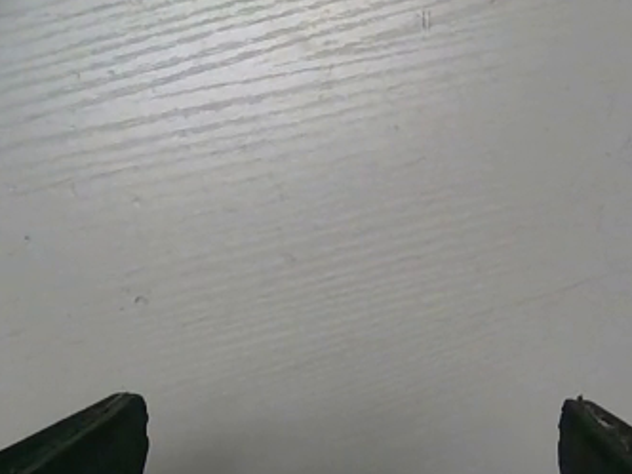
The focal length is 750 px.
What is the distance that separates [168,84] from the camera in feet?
0.880

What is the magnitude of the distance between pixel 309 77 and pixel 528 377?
13.9 centimetres

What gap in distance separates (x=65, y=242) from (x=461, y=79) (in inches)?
5.98

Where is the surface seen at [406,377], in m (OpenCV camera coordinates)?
(0.034, 0.053, 0.276)

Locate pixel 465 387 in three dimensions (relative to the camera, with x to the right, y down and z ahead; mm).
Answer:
(57, 57, 279)

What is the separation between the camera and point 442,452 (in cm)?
27.8

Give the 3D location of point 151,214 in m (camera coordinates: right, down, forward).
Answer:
(-0.057, -0.007, 0.268)

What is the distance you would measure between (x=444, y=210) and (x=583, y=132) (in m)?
0.062

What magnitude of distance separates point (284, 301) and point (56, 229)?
0.268 ft

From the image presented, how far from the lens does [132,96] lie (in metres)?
0.267

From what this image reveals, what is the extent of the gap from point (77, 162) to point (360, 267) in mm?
104

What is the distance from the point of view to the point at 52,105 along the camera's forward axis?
26.5 cm

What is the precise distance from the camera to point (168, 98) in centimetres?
26.8

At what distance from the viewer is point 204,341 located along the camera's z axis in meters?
0.269

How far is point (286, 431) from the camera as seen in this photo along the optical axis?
0.272 metres

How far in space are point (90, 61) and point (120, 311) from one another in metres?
0.085

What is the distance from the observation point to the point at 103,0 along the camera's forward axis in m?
0.266

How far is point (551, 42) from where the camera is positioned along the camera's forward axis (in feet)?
0.924
